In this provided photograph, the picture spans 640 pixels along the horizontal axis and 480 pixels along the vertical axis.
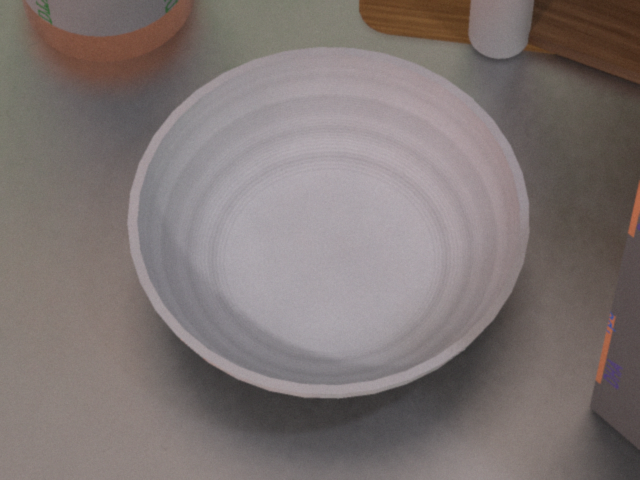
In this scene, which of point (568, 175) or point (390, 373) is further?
point (568, 175)

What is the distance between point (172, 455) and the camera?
66.1 centimetres

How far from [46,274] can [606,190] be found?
0.183 m

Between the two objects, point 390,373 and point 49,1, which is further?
point 49,1

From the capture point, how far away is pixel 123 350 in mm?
679

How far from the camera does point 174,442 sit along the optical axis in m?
0.664

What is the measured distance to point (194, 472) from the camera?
2.160 ft

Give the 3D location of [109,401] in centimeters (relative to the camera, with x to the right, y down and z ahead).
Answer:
(-6.5, 5.0, 67.1)

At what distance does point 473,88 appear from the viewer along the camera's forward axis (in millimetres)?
726

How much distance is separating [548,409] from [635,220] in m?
0.118

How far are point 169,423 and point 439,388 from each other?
8.4cm

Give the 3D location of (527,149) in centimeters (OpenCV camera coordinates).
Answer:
(6.8, -3.0, 71.4)

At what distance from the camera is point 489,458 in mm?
659

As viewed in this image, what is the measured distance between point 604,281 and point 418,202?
6.5 centimetres

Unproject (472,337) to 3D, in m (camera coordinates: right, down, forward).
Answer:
(0.045, 0.029, 0.643)

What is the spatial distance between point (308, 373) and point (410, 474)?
44mm

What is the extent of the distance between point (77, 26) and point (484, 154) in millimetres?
143

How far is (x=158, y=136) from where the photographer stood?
0.679 m

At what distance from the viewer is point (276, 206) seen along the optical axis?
0.700 m

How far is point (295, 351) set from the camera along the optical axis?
673 millimetres
